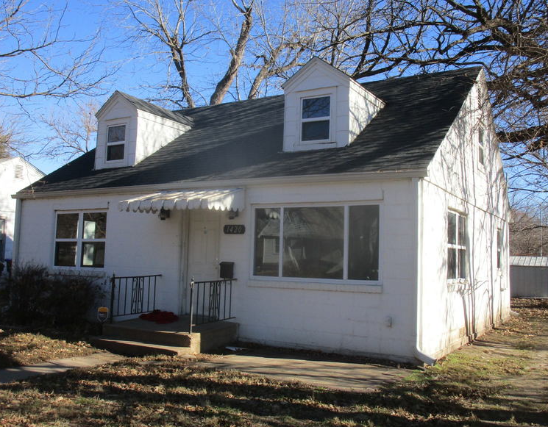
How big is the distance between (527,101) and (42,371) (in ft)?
28.3

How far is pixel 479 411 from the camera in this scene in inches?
218

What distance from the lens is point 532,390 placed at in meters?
6.53

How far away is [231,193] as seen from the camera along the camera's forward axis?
9235 millimetres

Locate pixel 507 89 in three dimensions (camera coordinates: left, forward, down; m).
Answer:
(-3.55, 7.45, -1.89)

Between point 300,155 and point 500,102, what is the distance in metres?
3.73

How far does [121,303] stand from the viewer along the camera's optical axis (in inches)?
438

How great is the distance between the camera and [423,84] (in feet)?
38.3

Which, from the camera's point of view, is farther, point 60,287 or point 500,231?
point 500,231

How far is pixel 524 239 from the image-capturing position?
101 ft

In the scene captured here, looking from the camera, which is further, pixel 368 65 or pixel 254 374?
pixel 368 65

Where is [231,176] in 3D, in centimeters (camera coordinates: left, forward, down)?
(86, 989, -74)

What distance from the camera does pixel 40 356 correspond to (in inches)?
313

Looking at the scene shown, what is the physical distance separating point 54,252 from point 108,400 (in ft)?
25.8

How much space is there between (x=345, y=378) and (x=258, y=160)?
500cm

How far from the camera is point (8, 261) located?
18.2m

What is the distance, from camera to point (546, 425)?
201 inches

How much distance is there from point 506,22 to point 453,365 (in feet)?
19.6

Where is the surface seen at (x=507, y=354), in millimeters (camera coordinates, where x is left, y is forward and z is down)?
(-4293, 9084, 2590)

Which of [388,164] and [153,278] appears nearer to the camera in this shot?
[388,164]

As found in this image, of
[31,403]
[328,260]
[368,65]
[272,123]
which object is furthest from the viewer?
[368,65]

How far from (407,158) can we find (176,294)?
546cm

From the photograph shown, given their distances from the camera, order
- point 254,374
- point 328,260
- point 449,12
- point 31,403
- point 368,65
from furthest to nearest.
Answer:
1. point 368,65
2. point 449,12
3. point 328,260
4. point 254,374
5. point 31,403
